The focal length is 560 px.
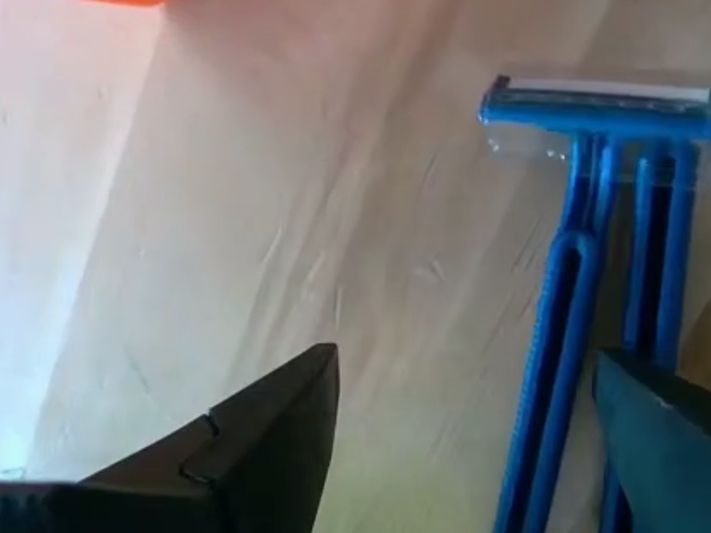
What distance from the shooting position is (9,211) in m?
0.156

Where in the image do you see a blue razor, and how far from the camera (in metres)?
(580, 295), 0.102 metres

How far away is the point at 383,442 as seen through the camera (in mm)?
126

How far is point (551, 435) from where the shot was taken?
106 mm

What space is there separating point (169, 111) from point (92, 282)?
0.158 ft

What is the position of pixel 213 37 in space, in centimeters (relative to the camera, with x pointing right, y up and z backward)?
(-3.2, 5.2, -13.1)

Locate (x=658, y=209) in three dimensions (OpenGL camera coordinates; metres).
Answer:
(0.056, 0.011, -0.098)

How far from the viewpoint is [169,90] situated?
136mm

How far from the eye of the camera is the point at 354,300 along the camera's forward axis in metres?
0.125

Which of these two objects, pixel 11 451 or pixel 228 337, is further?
pixel 11 451

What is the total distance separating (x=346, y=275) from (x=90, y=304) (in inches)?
2.76

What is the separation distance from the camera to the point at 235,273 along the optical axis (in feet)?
0.442

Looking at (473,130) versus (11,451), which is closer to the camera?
(473,130)

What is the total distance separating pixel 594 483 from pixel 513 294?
0.044 meters

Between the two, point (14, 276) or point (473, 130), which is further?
point (14, 276)

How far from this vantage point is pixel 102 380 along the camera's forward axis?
0.495 ft

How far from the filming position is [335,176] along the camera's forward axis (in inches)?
4.89

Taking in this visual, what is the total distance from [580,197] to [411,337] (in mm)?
46
